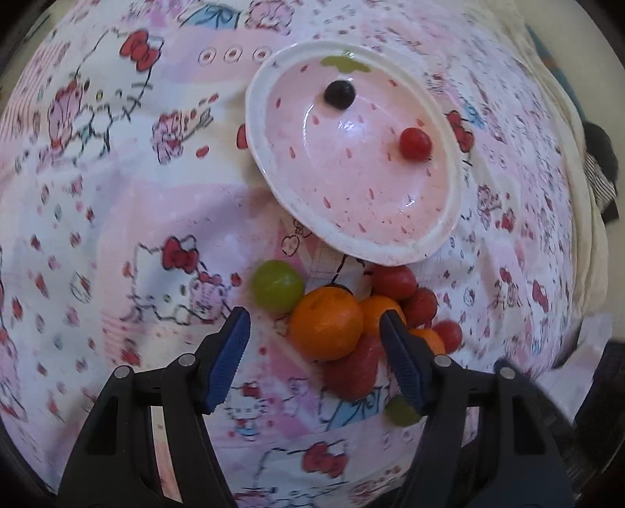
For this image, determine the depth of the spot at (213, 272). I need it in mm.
approx. 132 millimeters
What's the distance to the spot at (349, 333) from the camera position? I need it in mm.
approx. 121 millimeters
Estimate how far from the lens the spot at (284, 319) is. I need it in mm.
approx. 149 millimeters
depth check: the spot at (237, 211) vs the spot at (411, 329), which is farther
the spot at (411, 329)
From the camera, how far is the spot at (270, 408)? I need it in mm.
approx. 120 millimeters
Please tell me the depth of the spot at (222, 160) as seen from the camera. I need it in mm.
approx. 131 millimeters
